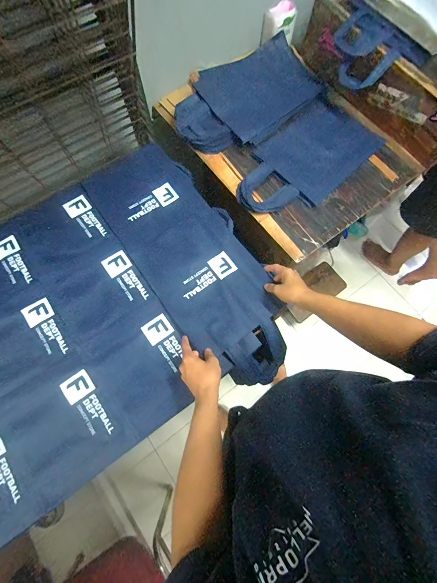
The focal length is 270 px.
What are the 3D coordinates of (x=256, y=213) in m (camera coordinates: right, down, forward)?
(0.108, -0.222, 0.770)

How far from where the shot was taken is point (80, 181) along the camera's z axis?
0.738 metres

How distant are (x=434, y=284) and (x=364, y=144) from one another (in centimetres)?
115.4

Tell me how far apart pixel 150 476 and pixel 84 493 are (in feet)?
0.934

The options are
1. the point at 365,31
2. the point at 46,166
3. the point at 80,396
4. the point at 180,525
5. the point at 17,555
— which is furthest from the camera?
the point at 17,555

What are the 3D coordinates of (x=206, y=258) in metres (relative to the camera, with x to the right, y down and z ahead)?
(-0.031, -0.084, 0.694)

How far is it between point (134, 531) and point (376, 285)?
5.687 feet

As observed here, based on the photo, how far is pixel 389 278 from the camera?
160.8 centimetres

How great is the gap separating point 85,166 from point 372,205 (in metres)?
0.808

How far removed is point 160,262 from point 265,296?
27.6 cm

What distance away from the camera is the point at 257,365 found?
2.103 feet

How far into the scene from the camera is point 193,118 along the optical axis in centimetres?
81.8

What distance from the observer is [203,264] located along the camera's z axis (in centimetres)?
68.7

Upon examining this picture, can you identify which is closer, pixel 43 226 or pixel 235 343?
pixel 235 343

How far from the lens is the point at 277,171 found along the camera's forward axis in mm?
797

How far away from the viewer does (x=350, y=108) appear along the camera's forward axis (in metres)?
0.899

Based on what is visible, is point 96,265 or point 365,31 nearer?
point 96,265

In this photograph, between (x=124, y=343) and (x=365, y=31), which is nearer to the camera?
(x=124, y=343)

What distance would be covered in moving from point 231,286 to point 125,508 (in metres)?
1.201

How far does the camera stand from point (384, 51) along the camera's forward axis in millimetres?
750

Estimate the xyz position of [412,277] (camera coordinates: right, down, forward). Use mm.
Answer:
(1116, -81, 1563)

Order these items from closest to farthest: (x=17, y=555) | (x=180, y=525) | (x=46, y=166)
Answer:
1. (x=180, y=525)
2. (x=46, y=166)
3. (x=17, y=555)

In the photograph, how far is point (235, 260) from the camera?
27.05 inches
